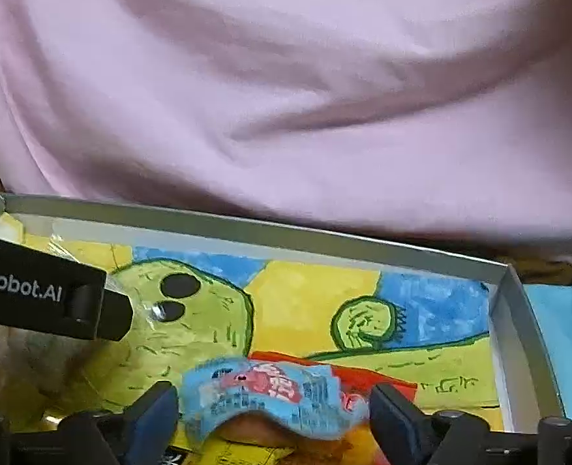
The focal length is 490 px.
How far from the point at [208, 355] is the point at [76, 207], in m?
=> 0.150 m.
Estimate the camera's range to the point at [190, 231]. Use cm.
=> 29.8 cm.
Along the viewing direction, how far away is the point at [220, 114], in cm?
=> 31.1 cm.
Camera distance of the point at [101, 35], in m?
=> 0.312 m.
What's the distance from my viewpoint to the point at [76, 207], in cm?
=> 30.7 cm.
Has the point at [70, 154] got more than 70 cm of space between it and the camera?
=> No.
